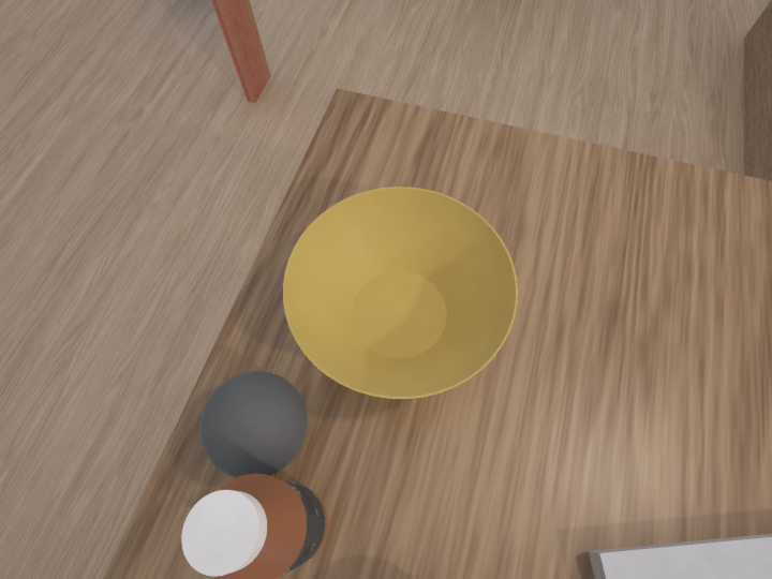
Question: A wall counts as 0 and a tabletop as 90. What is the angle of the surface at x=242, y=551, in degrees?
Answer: 89 deg.

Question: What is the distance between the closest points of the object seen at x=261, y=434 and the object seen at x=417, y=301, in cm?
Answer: 2.4 centimeters.

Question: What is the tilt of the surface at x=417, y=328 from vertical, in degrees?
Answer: 90 deg.

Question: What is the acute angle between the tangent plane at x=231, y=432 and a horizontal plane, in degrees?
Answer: 21 deg.

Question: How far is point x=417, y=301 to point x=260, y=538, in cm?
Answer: 21.5 centimeters.

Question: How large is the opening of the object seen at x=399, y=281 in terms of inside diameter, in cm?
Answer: 15.2 centimeters.

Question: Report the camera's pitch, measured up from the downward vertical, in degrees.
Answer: 25 deg.

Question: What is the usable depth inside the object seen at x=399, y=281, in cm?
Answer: 5.3 centimeters.

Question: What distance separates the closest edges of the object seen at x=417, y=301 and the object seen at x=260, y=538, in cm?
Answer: 6.1 centimeters.

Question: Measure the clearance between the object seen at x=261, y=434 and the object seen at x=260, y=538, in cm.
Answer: 0.5 centimeters.

